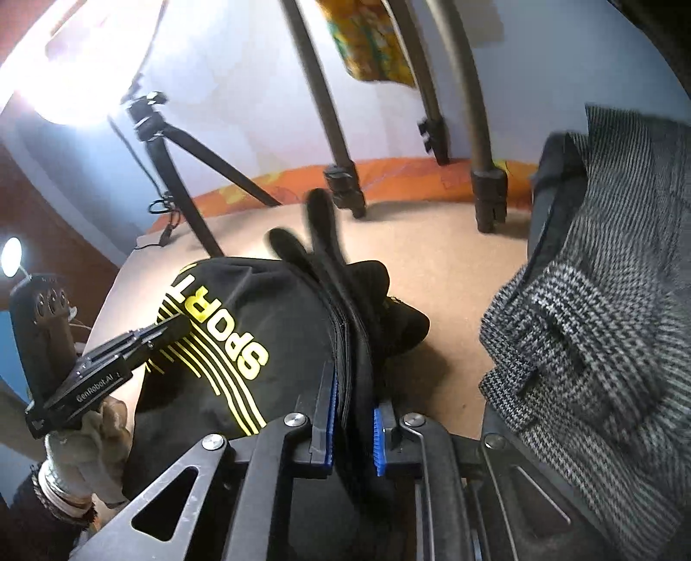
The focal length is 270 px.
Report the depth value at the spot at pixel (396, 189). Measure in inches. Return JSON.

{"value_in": 8.7}

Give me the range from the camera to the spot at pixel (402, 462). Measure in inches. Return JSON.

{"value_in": 2.5}

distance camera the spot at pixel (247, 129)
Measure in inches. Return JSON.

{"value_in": 10.7}

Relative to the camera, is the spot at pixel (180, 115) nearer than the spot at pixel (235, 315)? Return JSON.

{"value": false}

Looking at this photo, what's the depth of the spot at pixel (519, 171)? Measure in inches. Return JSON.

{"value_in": 7.3}

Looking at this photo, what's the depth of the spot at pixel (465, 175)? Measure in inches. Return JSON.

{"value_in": 8.0}

